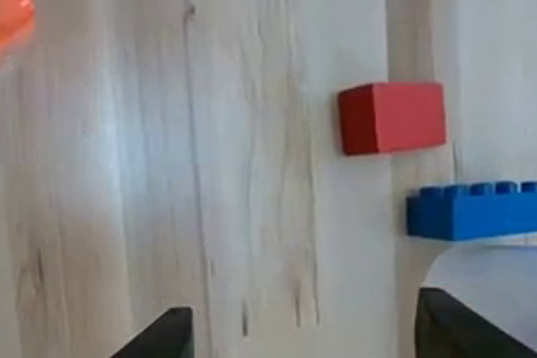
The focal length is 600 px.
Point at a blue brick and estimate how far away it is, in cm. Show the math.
Position in the image: (458, 212)
Opposite edges: (479, 182), (484, 238)
Apparent size = sqrt((484 - 479)^2 + (238 - 182)^2) = 56 px
Physical size ≈ 2.7 cm
Distance = focal length * physical size / apparent size = 600 * 2.7 / 56 = 28.9 cm
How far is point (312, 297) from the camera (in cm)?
27.8
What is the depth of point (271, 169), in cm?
26.5
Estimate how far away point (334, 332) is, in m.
0.283
